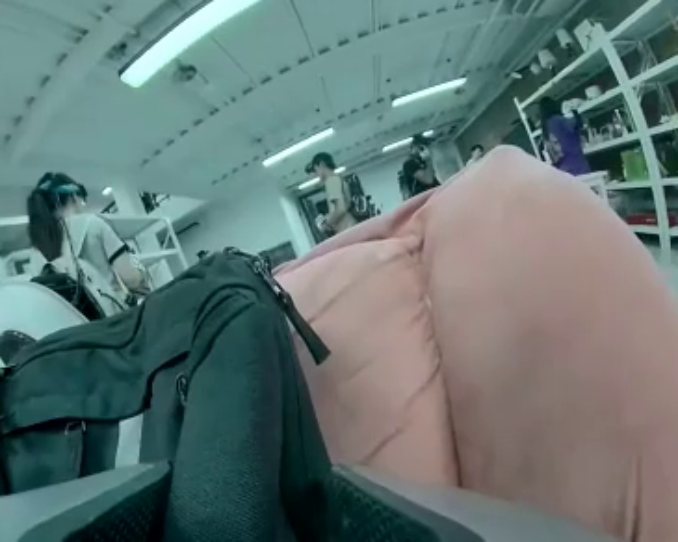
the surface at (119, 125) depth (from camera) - 236.1 centimeters.
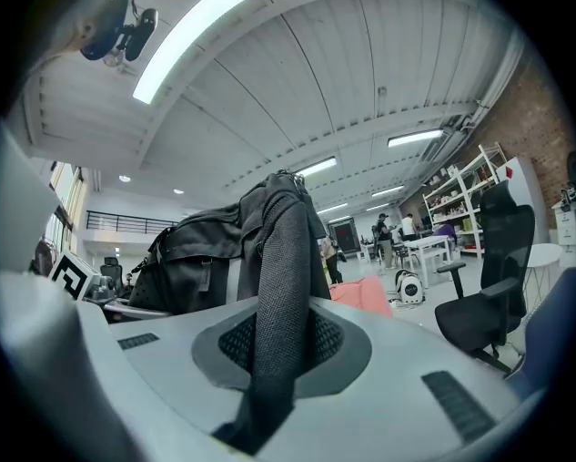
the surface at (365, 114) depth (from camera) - 162.5 centimeters.
